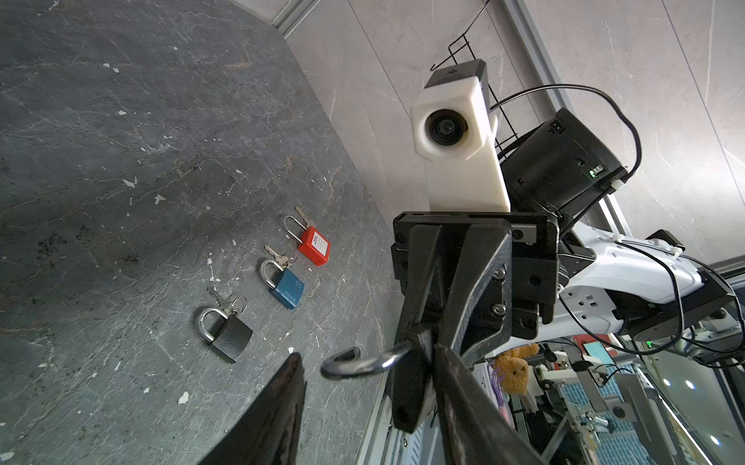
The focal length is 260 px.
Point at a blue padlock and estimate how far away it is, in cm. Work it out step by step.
Position in the image: (288, 288)
Opposite edges: (261, 264), (299, 299)
Size in pixels = sqrt((299 - 261)^2 + (299 - 264)^2) = 52 px
Real size: about 6.2 cm
Distance from the camera = focal length * real size / size in pixels = 260 * 6.2 / 52 = 31.0 cm
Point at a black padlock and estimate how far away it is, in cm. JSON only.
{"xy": [231, 340], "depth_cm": 24.3}
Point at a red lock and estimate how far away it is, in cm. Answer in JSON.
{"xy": [314, 246], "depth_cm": 39.0}
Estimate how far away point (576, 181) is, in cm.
18.8
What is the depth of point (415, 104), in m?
0.128
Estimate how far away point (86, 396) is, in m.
0.167
